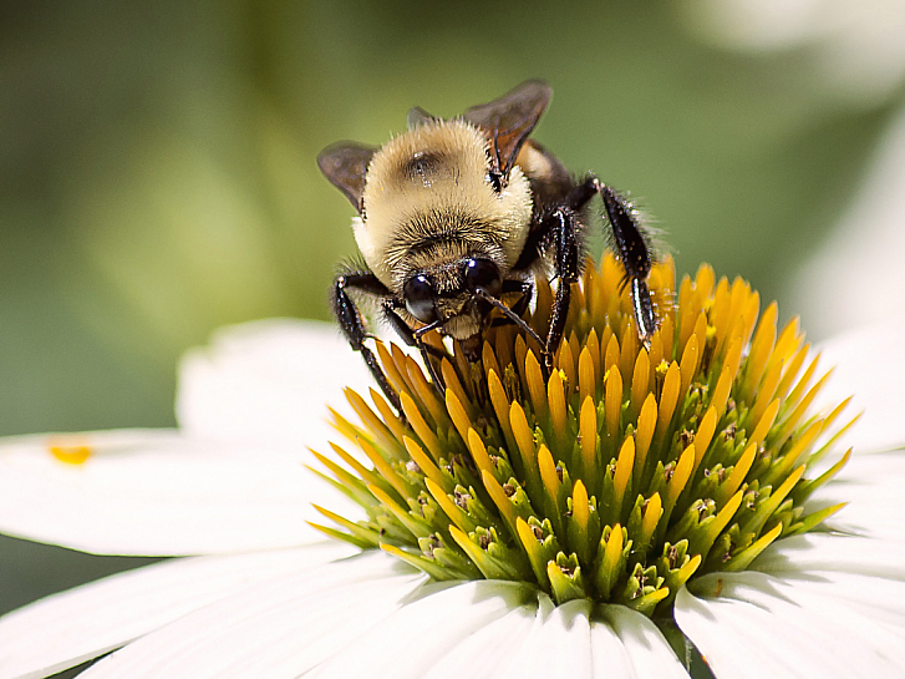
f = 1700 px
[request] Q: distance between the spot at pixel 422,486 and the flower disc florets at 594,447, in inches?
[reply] Roughly 0.4in.
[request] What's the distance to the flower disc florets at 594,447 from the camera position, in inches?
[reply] Roughly 3.7in.
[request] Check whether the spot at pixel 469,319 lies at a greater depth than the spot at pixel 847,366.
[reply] No.
